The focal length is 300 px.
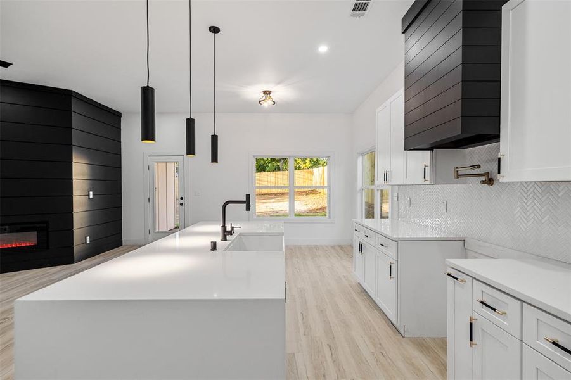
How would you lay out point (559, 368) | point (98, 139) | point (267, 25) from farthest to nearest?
1. point (98, 139)
2. point (267, 25)
3. point (559, 368)

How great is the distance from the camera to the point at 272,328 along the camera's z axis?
1.17m

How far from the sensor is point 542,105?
4.52 ft

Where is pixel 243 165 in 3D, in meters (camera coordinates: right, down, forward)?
(-0.86, -0.50, 6.15)

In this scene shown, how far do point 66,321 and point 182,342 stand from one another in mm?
453

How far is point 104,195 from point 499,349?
6.04 meters

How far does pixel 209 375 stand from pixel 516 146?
1.80 metres

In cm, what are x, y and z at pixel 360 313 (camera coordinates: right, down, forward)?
(74, 121, 294)

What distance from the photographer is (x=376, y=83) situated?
4.43 m

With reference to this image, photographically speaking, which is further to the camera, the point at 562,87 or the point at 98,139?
the point at 98,139

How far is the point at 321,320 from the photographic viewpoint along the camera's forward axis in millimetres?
2777

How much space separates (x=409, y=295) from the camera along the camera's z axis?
7.95 ft

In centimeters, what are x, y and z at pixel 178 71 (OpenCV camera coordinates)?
(-142, -156, 397)

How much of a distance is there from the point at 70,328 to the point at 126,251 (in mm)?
4999

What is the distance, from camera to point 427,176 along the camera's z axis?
239 centimetres

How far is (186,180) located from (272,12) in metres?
4.25

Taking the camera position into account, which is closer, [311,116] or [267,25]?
[267,25]

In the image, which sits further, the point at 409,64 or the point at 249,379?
the point at 409,64

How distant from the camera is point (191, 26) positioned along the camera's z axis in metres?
2.86

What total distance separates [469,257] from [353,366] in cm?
123

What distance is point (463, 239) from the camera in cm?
242

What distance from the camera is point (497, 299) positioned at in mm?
1353

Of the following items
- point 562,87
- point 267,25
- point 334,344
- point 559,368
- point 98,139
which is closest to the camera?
point 559,368
